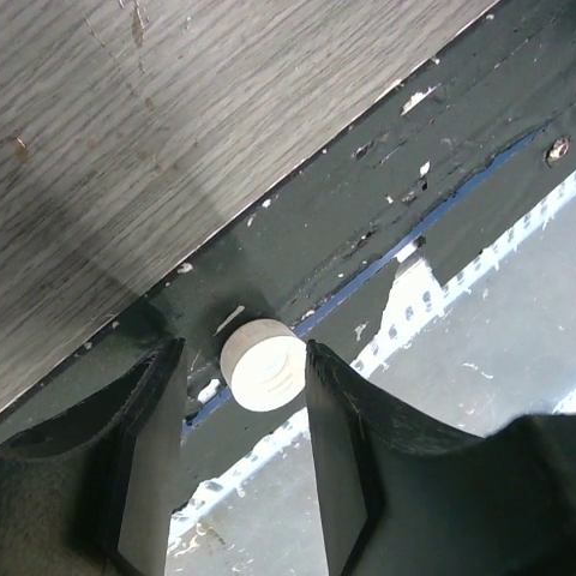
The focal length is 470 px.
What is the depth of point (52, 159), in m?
0.103
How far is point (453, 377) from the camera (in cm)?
29.1
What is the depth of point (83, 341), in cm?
13.5
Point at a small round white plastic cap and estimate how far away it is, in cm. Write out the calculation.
Pixel: (263, 354)
Opposite edges: (263, 319), (263, 411)
Size in pixels = 411 - 319 = 92 px
Physical size ≈ 3.5 cm
Depth = focal length · physical size / size in pixels = 470 · 3.5 / 92 = 17.9 cm
